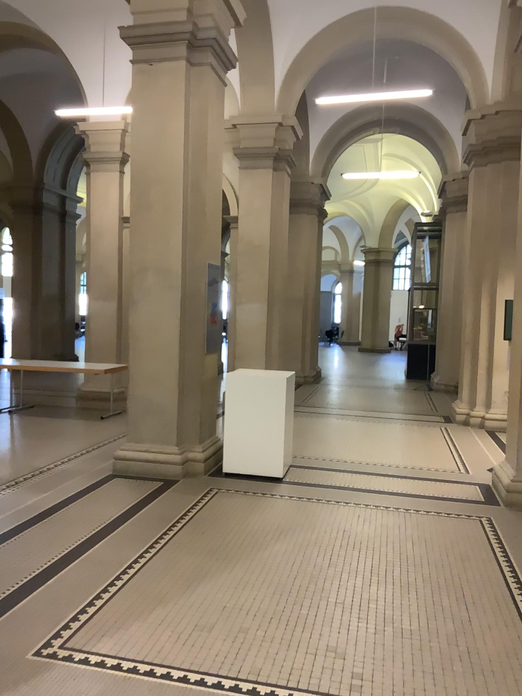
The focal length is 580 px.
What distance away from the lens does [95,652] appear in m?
2.66

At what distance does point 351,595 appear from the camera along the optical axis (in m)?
3.27

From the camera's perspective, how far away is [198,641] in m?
2.77

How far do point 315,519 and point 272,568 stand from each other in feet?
3.12

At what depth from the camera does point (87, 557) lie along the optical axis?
3652mm

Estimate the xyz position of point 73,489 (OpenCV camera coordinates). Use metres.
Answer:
(-1.59, 1.27, 4.96)

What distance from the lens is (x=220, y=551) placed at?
12.6ft

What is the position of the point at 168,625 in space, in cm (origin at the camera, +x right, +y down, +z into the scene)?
(-46, 142, 291)

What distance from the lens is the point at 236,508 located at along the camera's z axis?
185 inches

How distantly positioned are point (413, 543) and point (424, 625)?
1.08 metres

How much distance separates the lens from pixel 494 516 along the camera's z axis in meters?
4.62

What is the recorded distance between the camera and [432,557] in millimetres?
3824

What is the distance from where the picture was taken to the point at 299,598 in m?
3.22

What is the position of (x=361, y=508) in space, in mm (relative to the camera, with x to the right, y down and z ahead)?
(831, 1373, 4762)
